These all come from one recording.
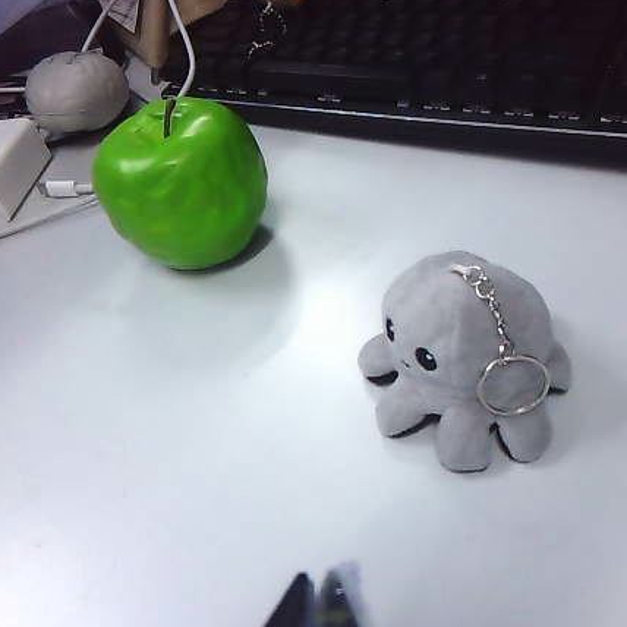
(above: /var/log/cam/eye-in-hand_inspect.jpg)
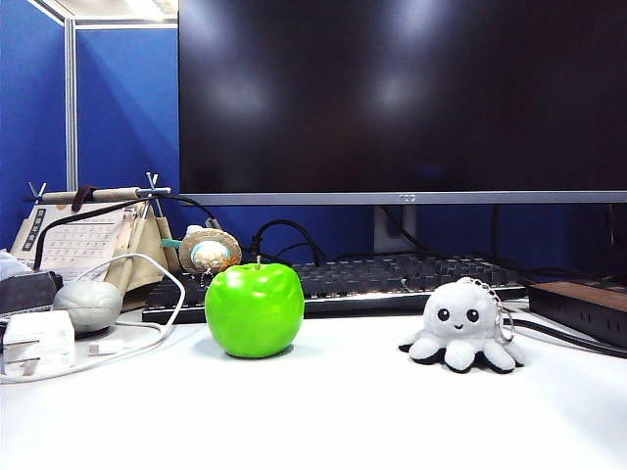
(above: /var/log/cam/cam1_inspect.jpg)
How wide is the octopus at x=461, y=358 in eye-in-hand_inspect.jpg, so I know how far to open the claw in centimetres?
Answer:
6.4
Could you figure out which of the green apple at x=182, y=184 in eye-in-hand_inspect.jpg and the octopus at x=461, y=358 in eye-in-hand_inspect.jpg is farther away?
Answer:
green apple
